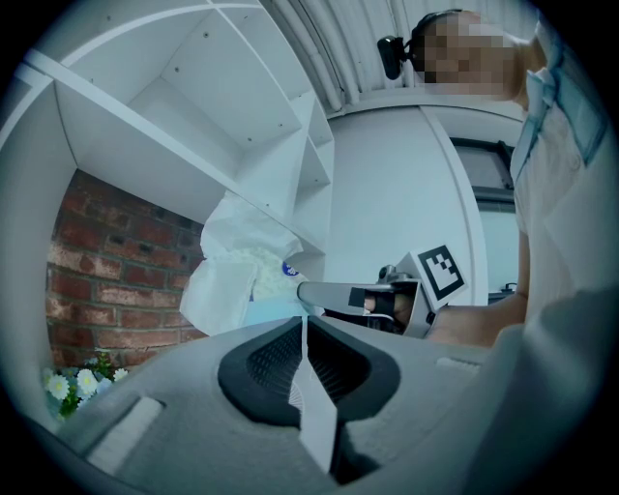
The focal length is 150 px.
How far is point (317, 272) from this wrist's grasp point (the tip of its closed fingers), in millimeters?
458

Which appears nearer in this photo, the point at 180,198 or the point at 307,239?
the point at 180,198

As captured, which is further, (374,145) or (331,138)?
(374,145)

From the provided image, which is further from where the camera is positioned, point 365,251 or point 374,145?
point 374,145

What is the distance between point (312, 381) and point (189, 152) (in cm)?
75.5

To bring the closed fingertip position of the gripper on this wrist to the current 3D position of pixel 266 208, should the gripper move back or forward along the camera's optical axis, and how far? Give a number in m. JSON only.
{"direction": "forward", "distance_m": 0.142}

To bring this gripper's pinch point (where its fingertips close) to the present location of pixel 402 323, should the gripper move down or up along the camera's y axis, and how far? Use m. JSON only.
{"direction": "down", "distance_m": 0.028}

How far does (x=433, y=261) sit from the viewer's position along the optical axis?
0.407 feet

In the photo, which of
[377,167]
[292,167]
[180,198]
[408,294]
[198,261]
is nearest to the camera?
[408,294]

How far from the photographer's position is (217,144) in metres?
0.364

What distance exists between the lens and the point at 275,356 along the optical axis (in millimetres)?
72

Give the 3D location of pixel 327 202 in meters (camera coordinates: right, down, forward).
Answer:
(0.082, -0.186, 0.612)

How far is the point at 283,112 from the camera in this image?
321 millimetres

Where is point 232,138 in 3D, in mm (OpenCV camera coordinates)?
(-263, -372, 407)

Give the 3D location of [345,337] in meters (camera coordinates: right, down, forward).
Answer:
(0.021, 0.052, 0.073)

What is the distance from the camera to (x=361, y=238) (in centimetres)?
87.7

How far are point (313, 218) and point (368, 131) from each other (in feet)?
3.655

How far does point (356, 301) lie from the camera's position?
13.7 centimetres

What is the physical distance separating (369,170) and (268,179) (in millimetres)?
894

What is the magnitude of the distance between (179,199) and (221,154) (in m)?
0.267

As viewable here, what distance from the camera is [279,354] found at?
0.248 feet

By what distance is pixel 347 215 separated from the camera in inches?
37.31

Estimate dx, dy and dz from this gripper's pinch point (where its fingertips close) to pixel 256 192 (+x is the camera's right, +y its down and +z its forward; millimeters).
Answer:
(-148, -197, 261)

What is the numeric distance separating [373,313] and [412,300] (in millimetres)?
43

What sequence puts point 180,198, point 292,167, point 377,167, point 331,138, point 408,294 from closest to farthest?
point 408,294
point 180,198
point 292,167
point 331,138
point 377,167

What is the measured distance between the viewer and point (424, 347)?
5.4 centimetres

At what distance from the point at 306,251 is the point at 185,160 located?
47.7 cm
